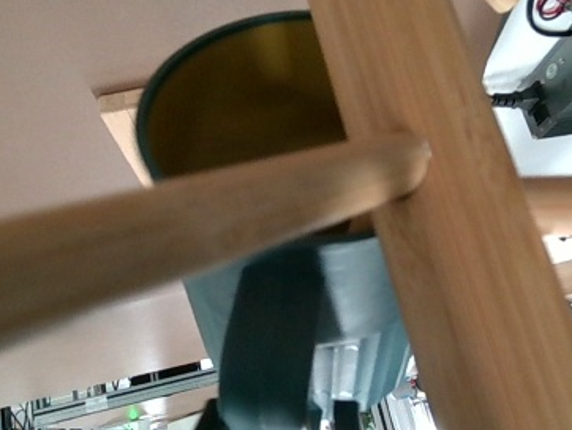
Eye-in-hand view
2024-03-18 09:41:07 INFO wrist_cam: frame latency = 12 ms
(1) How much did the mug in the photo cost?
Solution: I can't tell what the mug cost from a photo.
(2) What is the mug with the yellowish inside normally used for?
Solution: It is normally used for drinking things such as tea or coffee.
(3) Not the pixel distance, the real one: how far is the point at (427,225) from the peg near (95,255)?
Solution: 50 mm
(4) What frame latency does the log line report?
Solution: 12 ms
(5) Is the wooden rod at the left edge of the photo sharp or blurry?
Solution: Blurry
